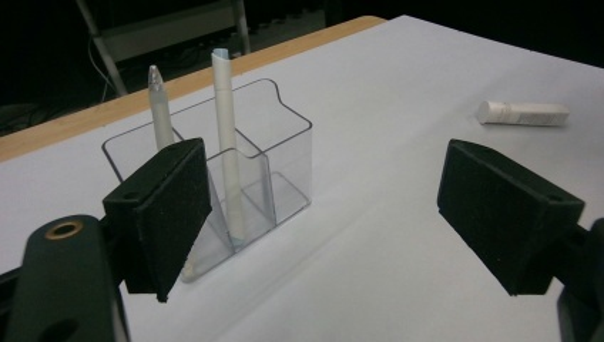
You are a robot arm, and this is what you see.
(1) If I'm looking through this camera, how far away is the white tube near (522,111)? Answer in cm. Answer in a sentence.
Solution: Seen from the camera, the white tube near (522,111) lies at a depth of 34.4 cm.
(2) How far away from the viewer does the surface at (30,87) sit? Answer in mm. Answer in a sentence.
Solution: The estimated depth of the surface at (30,87) from the camera is 1544 mm.
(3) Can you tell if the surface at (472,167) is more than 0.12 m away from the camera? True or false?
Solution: false
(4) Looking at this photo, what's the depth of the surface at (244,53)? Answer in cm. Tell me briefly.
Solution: The surface at (244,53) sits 192.4 cm from the camera.
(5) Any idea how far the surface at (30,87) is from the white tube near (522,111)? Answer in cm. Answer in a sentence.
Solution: The real-world distance between the surface at (30,87) and the white tube near (522,111) is approximately 204.0 cm.
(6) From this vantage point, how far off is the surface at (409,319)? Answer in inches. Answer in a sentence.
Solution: Seen from the camera, the surface at (409,319) lies at a depth of 8.1 in.
